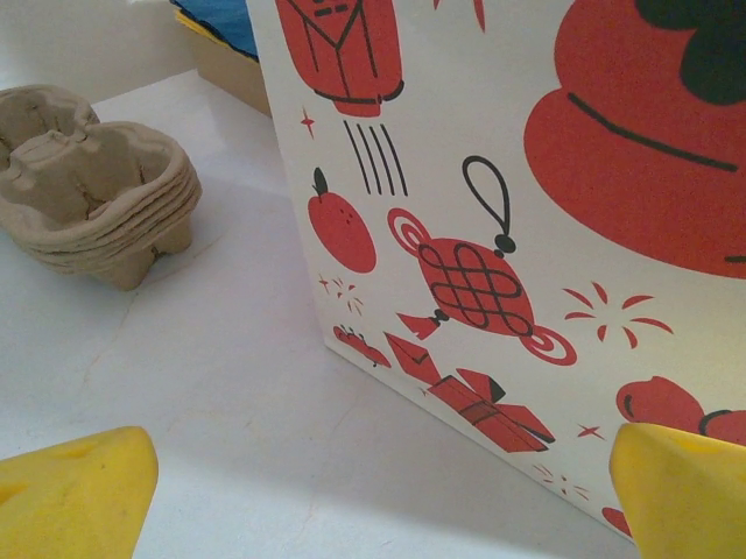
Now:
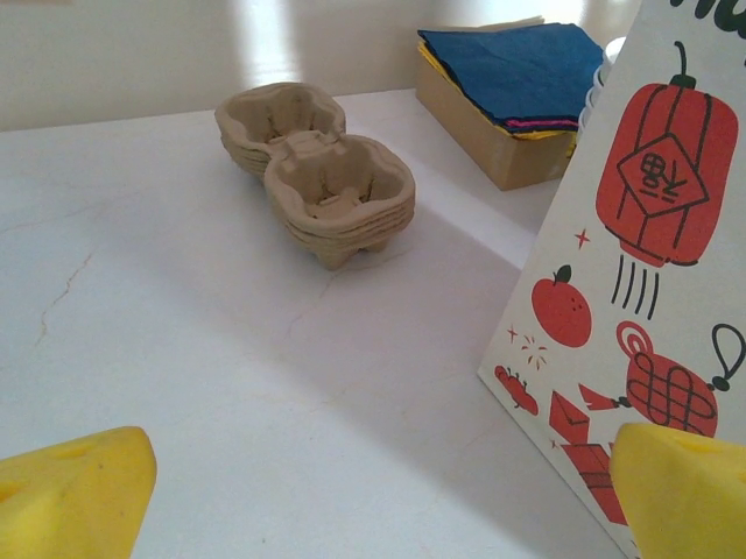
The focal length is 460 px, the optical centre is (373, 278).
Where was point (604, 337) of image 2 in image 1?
[385, 243]
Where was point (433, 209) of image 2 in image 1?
[240, 184]
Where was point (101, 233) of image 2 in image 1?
out of view
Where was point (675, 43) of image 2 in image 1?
out of view
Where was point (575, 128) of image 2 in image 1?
hidden
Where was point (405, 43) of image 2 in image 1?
[166, 19]
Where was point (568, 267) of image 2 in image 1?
[318, 170]
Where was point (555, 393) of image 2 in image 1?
[387, 334]
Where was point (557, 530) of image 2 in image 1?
[454, 488]
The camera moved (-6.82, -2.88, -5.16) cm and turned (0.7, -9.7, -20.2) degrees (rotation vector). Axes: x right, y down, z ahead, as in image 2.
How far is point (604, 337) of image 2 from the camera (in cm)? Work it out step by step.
In image 1: (385, 243)
Lens distortion: small
Corrected for the turn = (385, 243) rotated by (-0.7, 9.7, 20.2) degrees = (473, 268)
Disparity in x = 473 - 604 = -131 px
Pixels from centre = 473 - 373 = 100 px
Depth = (focal length * move right - pixels from centre * move ahead) / disparity = (460 * (-6.82) - 100 * (-5.16)) / (-131) = (-3137.2 - (-516)) / (-131) = -2621.2 / (-131) = 20.0 cm
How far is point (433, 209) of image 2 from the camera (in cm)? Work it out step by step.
In image 1: (240, 184)
Lens distortion: small
Corrected for the turn = (240, 184) rotated by (-0.7, 9.7, 20.2) degrees = (358, 167)
Disparity in x = 358 - 433 = -75 px
Pixels from centre = 358 - 373 = -15 px
Depth = (focal length * move right - pixels from centre * move ahead) / disparity = (460 * (-6.82) - (-15) * (-5.16)) / (-75) = (-3137.2 - 77.4) / (-75) = -3214.6 / (-75) = 42.9 cm
